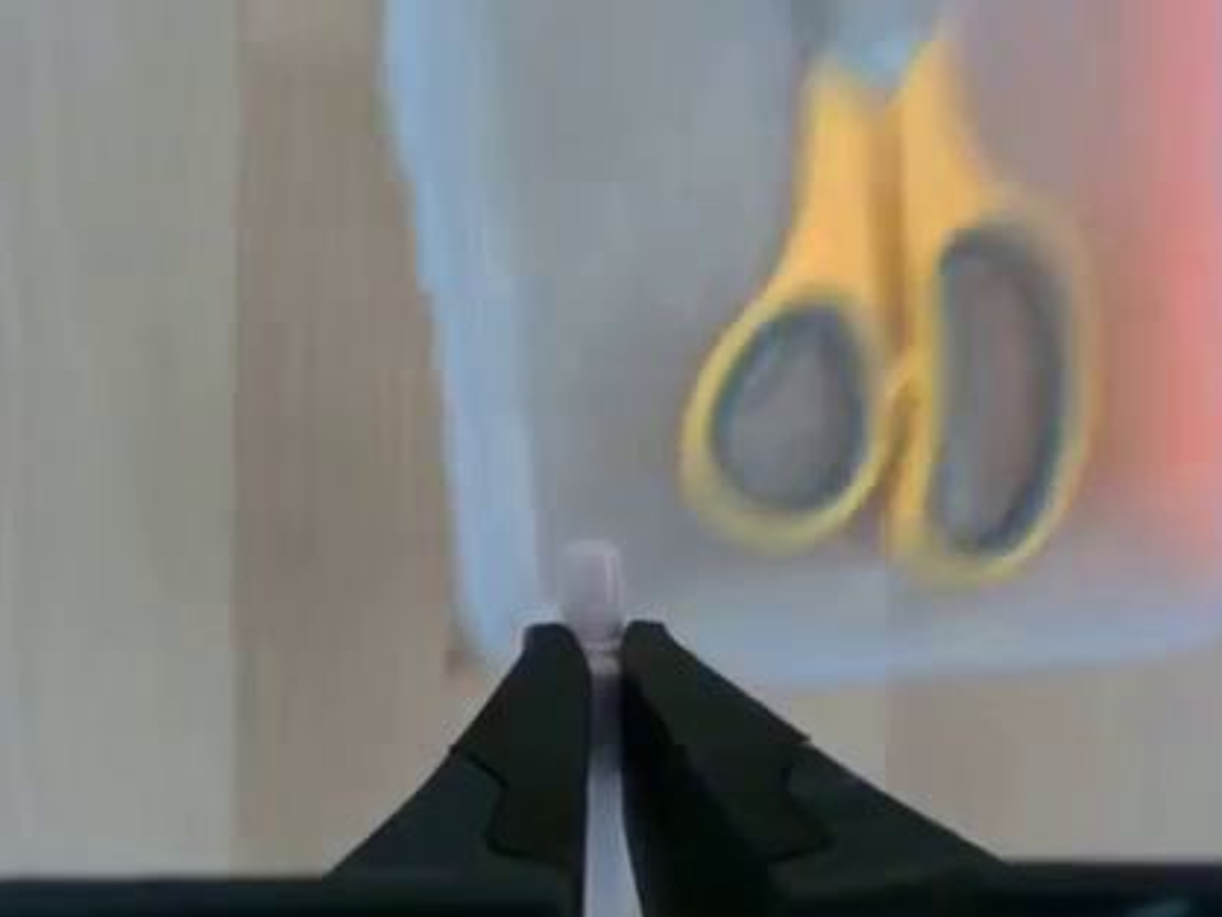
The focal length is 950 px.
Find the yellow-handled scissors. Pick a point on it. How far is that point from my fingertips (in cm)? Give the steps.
Where the fingertips would meet: at (597, 682), depth: about 10.9 cm
Yellow-handled scissors: at (904, 218), depth: about 17.6 cm
Ahead = object depth - fingertip depth = 17.6 - 10.9 = 6.7 cm
Right of the fingertips: about 6.4 cm
Down from the fingertips: about -7.5 cm
Total distance = sqrt(ahead^2 + right^2 + down^2) = sqrt(6.7^2 + 6.4^2 + (-7.5)^2) = 11.9 cm
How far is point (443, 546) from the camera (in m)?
0.201
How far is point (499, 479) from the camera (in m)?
0.192
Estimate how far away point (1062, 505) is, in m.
0.182
